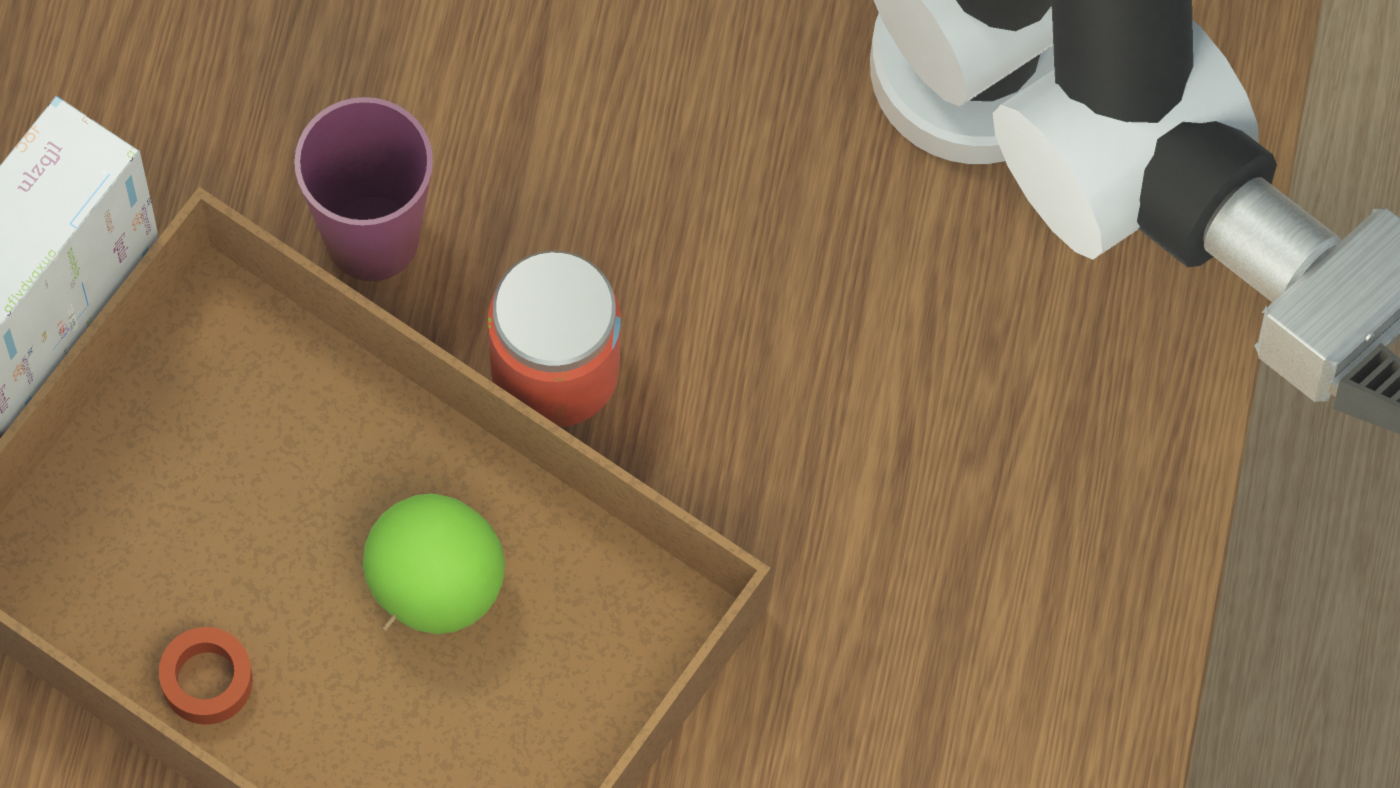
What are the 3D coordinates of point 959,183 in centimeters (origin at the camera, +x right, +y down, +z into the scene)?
(14.7, -11.9, 286.3)

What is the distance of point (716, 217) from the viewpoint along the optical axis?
285.3cm

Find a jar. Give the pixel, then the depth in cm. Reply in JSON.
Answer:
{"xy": [555, 336], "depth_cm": 271.9}

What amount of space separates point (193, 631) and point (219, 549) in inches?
2.25

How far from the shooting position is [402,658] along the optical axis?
108.66 inches

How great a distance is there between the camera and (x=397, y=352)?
2784mm

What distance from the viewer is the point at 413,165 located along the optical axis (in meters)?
2.78

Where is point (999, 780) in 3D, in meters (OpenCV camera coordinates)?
(0.163, 0.210, 2.747)

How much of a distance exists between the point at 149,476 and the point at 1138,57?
63.7cm

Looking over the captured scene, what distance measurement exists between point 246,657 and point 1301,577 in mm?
1019

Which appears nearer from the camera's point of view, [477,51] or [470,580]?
[470,580]

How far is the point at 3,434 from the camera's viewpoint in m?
2.73

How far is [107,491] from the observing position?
2788mm

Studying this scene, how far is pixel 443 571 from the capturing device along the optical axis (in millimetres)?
2701

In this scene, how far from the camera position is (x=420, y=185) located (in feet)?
9.13

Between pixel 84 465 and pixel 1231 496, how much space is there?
2.081 ft
